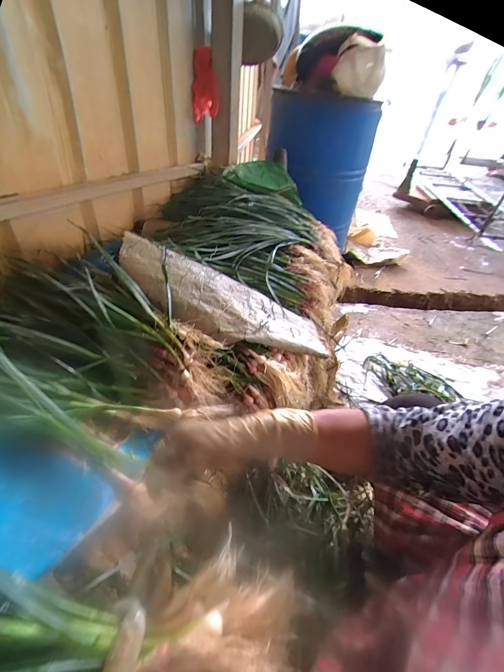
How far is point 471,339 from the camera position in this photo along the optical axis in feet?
4.62

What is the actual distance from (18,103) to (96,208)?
0.32 meters

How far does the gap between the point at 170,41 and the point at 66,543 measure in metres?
1.34

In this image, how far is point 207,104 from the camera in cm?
111.4

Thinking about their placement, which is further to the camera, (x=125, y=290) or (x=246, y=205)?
(x=246, y=205)

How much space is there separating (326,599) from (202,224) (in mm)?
865

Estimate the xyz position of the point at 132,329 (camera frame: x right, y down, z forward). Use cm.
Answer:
(-21.8, -1.2, 54.4)

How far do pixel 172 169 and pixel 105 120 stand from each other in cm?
29.3

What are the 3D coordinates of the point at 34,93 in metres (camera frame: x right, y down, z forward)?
(-0.454, -0.505, 0.621)

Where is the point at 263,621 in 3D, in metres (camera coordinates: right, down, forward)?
(0.010, 0.237, 0.247)

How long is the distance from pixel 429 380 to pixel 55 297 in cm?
121.5

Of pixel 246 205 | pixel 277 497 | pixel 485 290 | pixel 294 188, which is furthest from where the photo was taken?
pixel 485 290

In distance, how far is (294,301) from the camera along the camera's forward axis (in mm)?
807

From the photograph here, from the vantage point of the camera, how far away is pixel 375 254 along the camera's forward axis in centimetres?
208.9

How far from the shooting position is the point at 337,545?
464mm

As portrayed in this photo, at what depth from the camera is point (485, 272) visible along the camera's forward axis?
203.7 cm

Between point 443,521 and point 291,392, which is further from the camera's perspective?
point 291,392

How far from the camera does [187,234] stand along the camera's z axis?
86.9 centimetres

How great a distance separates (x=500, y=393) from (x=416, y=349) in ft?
1.07

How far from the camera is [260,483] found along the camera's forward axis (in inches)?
20.77

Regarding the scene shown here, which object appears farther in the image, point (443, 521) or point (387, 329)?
point (387, 329)

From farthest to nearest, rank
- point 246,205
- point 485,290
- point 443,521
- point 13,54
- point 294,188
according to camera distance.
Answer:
point 485,290 > point 294,188 > point 246,205 > point 13,54 > point 443,521

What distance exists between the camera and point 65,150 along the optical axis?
28.40 inches
